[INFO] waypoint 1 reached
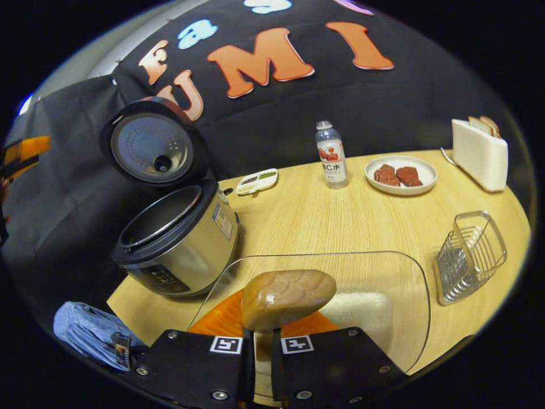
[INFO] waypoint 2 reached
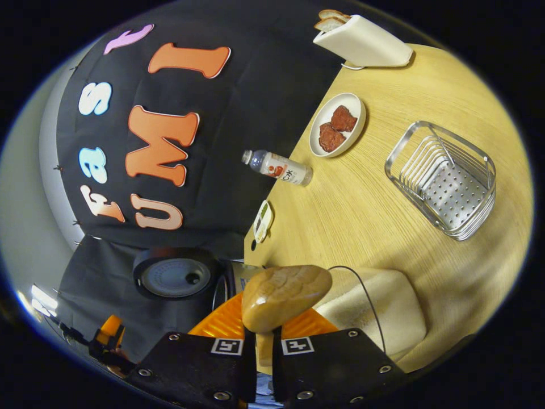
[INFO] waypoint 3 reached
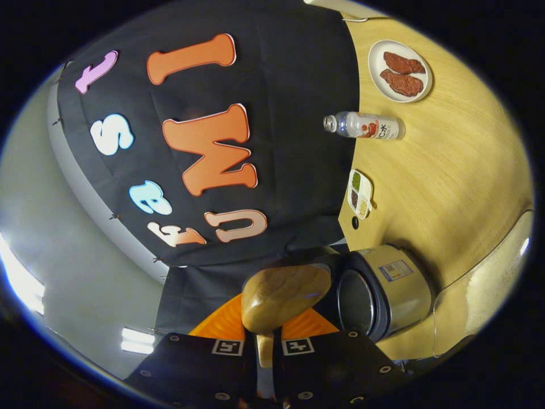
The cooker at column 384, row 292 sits 8.5 inches from the camera.
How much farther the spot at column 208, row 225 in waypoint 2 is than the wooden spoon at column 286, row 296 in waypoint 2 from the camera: 33.8 inches.
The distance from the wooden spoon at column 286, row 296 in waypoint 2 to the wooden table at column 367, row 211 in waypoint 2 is 9.9 inches.
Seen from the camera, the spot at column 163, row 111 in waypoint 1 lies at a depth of 8.7 inches.
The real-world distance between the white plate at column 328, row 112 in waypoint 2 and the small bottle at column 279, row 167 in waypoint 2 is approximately 9.2 inches.
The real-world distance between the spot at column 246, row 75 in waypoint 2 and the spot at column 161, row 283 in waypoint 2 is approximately 30.1 inches.
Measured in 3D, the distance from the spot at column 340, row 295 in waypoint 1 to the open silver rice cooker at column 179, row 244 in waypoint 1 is 9.0 inches.
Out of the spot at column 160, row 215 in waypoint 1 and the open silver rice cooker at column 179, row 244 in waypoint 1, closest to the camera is the open silver rice cooker at column 179, row 244 in waypoint 1.
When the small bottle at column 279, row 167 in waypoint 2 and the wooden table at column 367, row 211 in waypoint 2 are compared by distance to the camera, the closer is the wooden table.
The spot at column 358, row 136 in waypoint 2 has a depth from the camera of 12.9 inches.
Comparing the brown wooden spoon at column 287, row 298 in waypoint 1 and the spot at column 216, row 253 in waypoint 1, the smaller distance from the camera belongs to the brown wooden spoon at column 287, row 298 in waypoint 1.
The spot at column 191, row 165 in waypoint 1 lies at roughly 12.9 inches from the camera.
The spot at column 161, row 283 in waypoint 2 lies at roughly 15.0 inches from the camera.
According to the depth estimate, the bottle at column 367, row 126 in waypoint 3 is 11.7 inches from the camera.
